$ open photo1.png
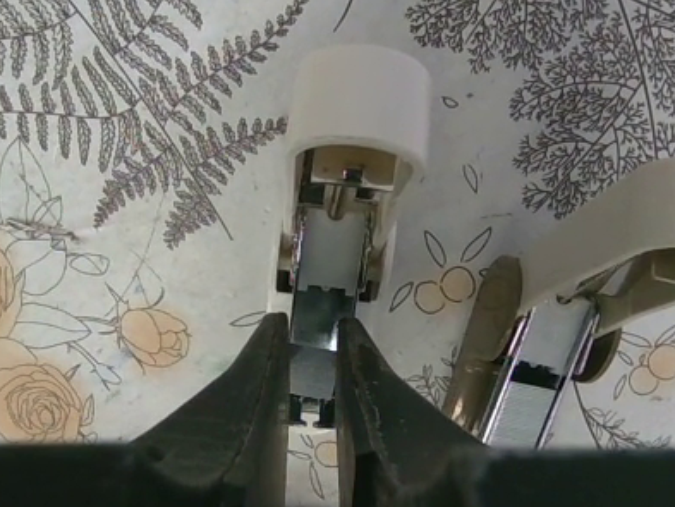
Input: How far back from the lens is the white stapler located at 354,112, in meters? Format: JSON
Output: {"answer_m": 0.09}
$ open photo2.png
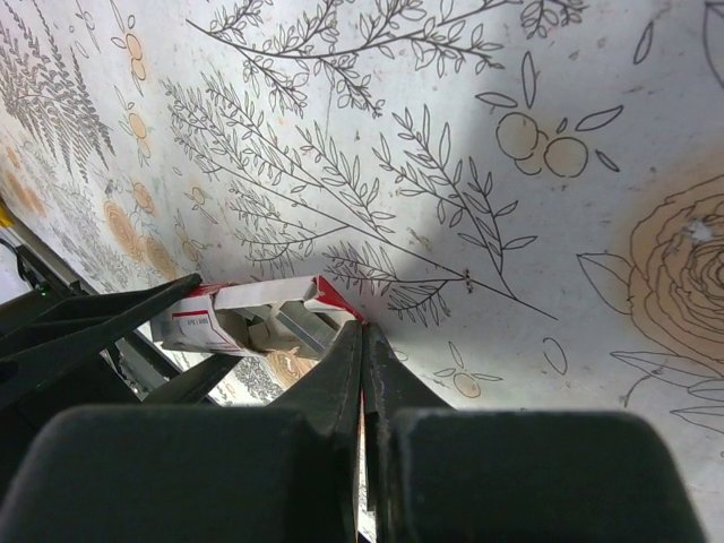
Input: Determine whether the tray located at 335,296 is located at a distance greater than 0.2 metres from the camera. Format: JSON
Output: {"answer": false}
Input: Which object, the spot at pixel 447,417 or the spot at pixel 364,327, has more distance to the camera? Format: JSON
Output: {"answer": "spot at pixel 364,327"}
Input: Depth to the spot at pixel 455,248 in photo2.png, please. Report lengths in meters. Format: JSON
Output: {"answer_m": 0.11}
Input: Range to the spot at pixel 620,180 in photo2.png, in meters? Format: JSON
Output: {"answer_m": 0.08}
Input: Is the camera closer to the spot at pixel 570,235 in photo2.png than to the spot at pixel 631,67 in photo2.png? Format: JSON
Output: {"answer": false}
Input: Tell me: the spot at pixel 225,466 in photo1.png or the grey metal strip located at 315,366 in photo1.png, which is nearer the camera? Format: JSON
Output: {"answer": "spot at pixel 225,466 in photo1.png"}
